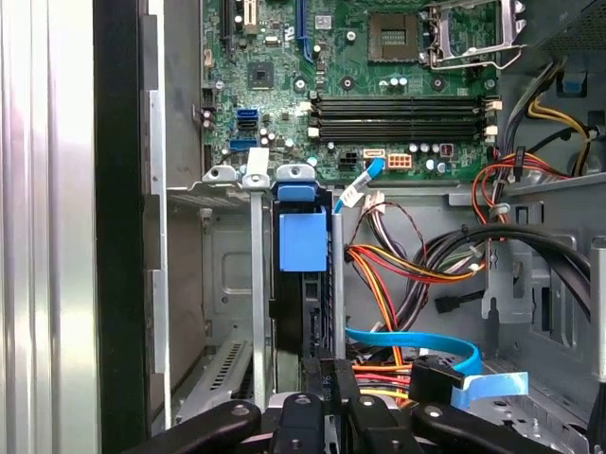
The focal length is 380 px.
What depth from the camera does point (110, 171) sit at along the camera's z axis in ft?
0.502

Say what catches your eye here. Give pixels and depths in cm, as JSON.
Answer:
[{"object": "disk", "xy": [300, 284], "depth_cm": 17.5}]

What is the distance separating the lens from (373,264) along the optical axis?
323mm

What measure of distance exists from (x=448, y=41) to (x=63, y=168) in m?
0.346

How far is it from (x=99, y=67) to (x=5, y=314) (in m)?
0.288

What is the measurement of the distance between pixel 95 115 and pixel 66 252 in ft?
0.738

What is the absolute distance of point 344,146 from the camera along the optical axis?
310 millimetres

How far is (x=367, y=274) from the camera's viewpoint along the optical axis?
10.14 inches

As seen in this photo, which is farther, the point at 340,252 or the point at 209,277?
the point at 209,277

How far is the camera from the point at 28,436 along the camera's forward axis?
0.329m

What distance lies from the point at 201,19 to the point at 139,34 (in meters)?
0.183

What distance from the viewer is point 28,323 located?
1.078 feet

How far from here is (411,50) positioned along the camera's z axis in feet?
1.017

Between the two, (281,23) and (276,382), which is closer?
(276,382)

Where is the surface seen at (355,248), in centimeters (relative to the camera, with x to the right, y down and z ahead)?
(3.9, 1.2, 27.8)

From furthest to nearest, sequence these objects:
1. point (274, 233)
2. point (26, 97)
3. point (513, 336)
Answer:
point (26, 97) > point (513, 336) > point (274, 233)

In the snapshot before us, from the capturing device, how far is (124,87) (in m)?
0.153

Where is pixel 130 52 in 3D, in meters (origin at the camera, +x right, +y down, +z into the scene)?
(-0.071, -0.074, 0.153)
